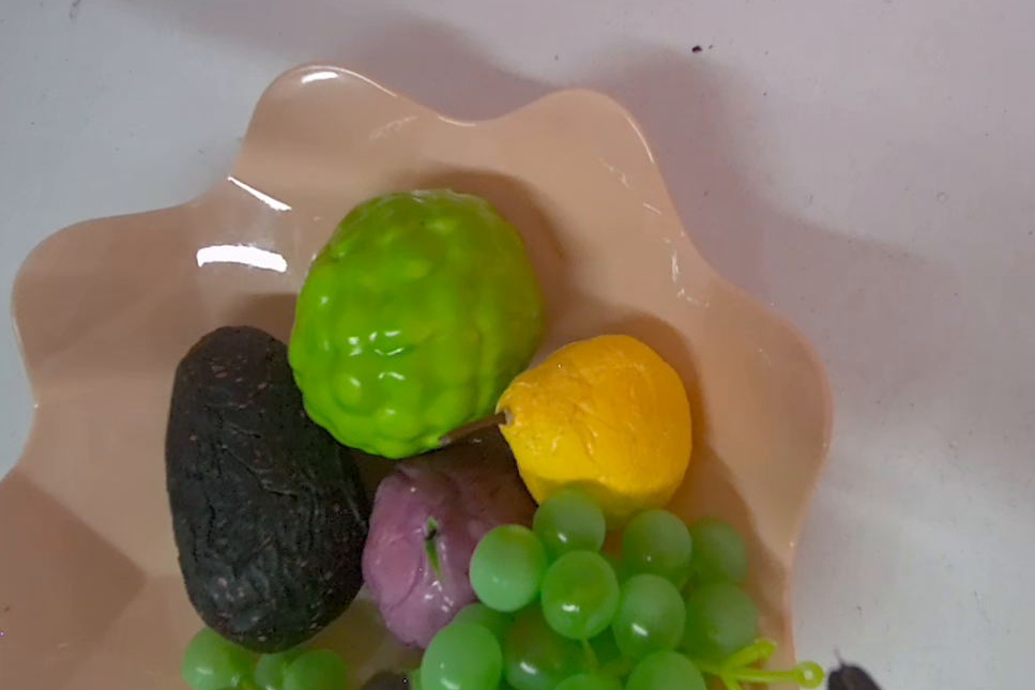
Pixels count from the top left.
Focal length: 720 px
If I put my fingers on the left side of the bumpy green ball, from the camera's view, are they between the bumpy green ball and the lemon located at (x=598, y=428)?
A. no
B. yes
A
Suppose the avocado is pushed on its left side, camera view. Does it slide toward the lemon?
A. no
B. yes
B
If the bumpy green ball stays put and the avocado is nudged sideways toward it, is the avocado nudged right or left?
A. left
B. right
B
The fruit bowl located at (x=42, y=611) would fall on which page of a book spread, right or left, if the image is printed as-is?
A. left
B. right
A
